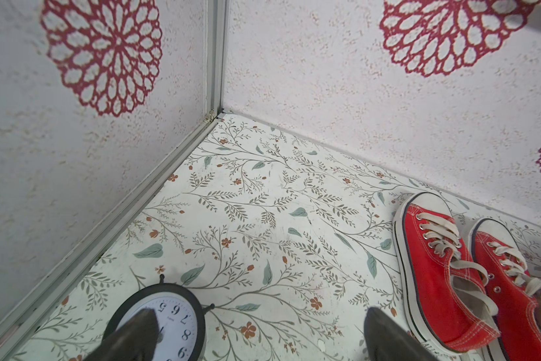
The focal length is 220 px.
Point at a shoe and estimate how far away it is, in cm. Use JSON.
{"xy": [449, 309], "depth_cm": 24.5}
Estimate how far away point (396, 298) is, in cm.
29.1
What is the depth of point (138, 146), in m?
0.357
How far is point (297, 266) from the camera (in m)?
0.294
